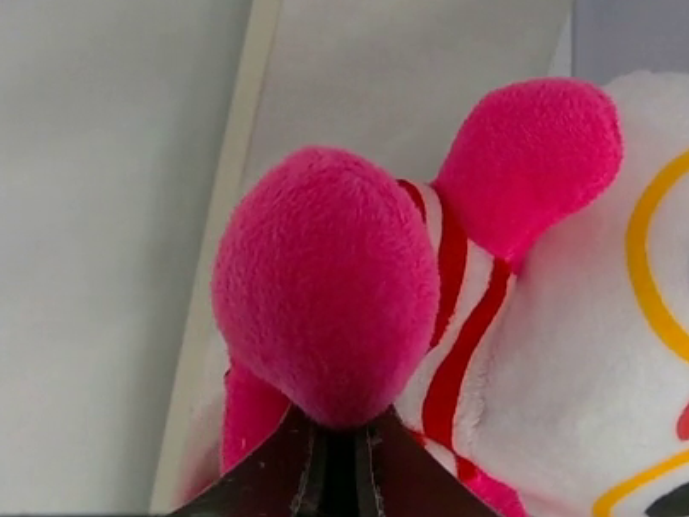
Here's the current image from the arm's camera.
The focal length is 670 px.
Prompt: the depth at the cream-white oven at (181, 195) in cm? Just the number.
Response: can't see any cream-white oven

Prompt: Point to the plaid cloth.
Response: no plaid cloth in view

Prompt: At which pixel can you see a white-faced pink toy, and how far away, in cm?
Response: (635, 314), 13.7 cm

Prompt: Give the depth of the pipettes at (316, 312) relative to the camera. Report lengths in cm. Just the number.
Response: not in the image

